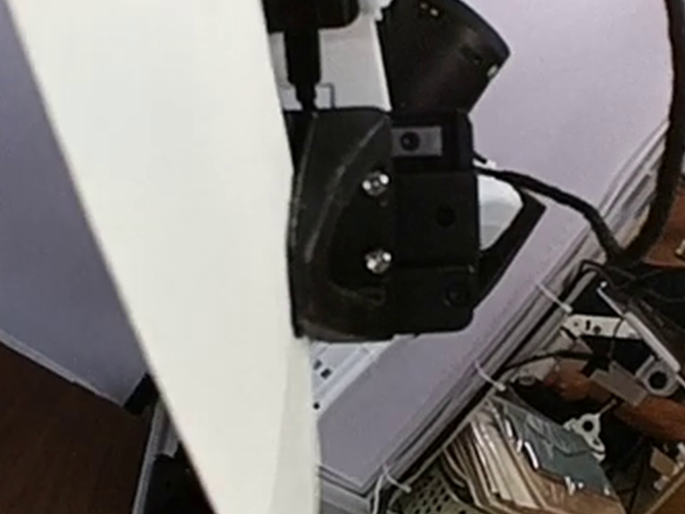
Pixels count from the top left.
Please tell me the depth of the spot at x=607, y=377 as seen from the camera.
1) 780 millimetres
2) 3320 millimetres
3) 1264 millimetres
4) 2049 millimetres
1
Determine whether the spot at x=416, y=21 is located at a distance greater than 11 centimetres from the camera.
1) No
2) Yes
2
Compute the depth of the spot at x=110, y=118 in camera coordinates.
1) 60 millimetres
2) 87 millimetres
1
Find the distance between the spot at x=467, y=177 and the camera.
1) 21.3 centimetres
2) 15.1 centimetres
1
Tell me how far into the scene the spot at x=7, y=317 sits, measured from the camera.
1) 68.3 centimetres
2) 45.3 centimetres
1
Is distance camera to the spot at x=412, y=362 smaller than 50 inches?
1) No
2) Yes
2
